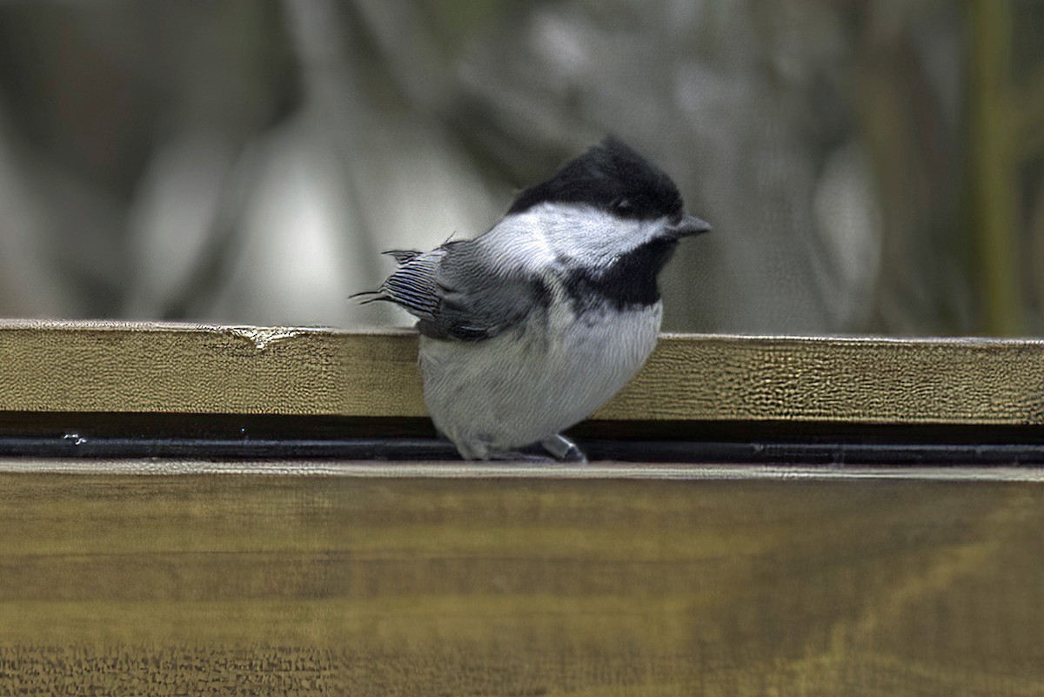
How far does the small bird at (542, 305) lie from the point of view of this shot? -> 30.8 centimeters
